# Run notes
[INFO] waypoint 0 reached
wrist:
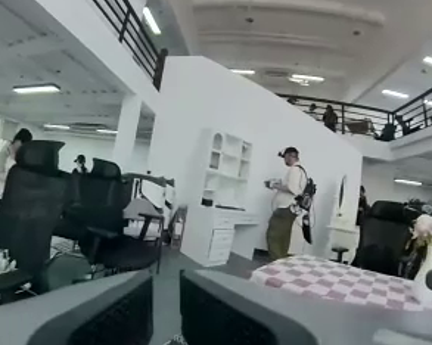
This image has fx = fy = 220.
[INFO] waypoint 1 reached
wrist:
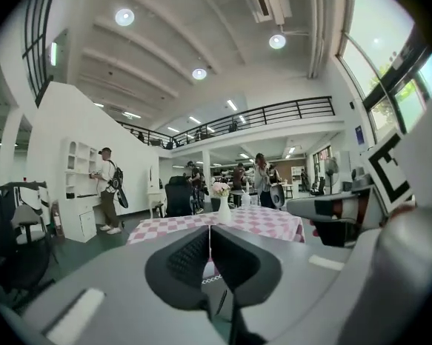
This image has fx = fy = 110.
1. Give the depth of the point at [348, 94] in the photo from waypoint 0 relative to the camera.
It's about 19.1 ft away.
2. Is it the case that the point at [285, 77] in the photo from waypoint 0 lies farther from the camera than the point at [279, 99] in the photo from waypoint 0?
Yes
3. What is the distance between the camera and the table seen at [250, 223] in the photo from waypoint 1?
2.4 ft from the camera.
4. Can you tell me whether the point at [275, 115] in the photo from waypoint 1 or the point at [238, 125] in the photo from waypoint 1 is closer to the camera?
The point at [275, 115] in the photo from waypoint 1, by the look of it.
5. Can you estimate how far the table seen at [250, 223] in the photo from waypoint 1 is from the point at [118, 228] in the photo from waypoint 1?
It's about 8.2 ft.
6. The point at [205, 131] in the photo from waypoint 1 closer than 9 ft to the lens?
No
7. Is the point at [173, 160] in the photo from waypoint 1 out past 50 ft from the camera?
No
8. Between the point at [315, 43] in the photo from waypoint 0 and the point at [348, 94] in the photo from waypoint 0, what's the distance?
Somewhere around 5.5 ft.
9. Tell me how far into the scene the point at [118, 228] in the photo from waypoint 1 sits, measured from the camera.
About 5.3 ft.
